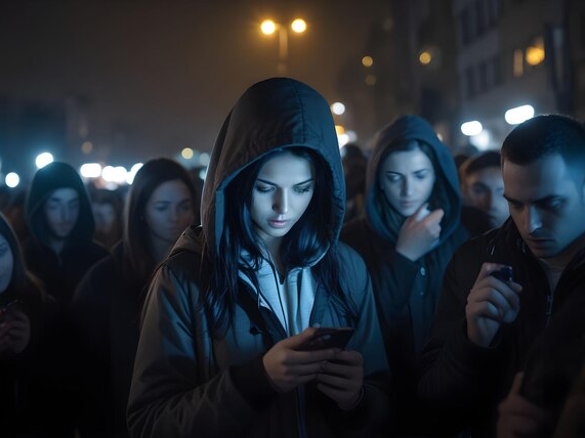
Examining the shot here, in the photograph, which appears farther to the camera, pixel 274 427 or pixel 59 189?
pixel 59 189

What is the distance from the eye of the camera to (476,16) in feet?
137

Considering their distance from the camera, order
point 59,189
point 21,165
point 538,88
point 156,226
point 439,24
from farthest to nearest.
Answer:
point 21,165
point 439,24
point 538,88
point 59,189
point 156,226

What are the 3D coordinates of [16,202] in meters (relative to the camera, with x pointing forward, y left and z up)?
(7.23, 3.01, 0.18)

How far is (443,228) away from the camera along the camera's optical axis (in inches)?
172

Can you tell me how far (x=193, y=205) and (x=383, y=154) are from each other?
147 cm

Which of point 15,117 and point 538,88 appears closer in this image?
point 538,88

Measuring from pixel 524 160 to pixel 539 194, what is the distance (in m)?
0.13

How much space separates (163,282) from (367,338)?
85cm

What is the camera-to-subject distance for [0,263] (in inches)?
145

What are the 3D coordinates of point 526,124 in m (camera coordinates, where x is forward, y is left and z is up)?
(2.41, -0.84, 0.34)

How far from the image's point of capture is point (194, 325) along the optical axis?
240 centimetres

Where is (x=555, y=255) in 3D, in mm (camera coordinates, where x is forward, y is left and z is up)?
(2217, -873, -121)

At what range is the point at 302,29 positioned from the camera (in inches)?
724

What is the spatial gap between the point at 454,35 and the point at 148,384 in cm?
4722

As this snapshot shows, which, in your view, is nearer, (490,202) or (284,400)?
(284,400)

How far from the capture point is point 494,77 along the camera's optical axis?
3894 centimetres

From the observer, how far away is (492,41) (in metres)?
38.7

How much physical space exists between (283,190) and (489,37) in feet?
131

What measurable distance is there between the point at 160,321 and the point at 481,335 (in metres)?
1.09

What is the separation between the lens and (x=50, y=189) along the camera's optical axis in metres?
5.70

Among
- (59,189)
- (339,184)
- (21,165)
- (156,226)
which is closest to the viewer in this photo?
(339,184)

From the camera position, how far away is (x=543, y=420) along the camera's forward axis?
161cm
